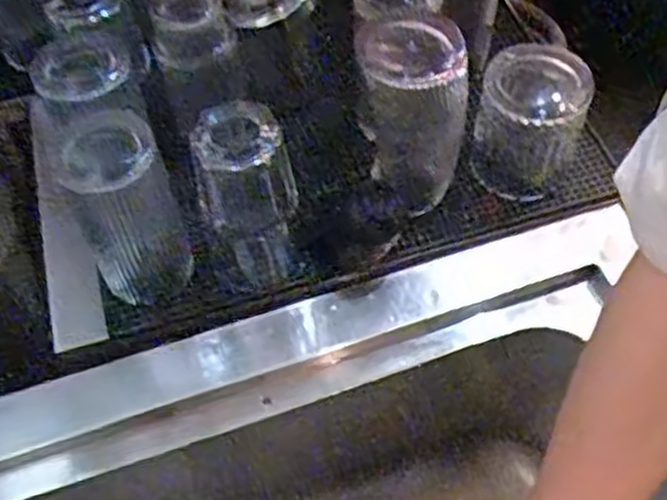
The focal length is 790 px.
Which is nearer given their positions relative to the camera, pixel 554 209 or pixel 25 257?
pixel 554 209

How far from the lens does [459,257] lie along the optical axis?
621mm

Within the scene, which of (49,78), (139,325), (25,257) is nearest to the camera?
(49,78)

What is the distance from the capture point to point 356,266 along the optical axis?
0.607 meters

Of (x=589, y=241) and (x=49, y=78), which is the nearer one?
(x=49, y=78)

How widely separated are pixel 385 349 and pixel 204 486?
23.7cm

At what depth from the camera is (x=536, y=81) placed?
1.970ft

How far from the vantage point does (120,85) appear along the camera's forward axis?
542mm

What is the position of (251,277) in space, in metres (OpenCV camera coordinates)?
(-0.062, 0.021, 0.596)

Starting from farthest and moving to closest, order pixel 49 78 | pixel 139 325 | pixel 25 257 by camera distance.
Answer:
pixel 25 257 → pixel 139 325 → pixel 49 78

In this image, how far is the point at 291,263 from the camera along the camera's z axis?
1.954ft

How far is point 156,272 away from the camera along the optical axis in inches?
22.97

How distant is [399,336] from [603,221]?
0.192 meters

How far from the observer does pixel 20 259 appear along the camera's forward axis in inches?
34.22

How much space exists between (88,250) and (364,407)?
0.927 ft

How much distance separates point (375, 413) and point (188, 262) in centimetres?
23.6

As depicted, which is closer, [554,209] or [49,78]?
[49,78]

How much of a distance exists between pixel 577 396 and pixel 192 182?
28.7cm

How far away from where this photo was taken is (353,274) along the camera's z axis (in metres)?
0.610

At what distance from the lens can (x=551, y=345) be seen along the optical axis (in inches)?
24.49

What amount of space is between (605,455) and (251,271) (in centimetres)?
28.8

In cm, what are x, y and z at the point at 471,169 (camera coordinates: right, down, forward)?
(11.0, -6.5, 62.5)

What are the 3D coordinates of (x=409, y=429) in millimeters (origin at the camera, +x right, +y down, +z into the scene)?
(69, 164, 716)
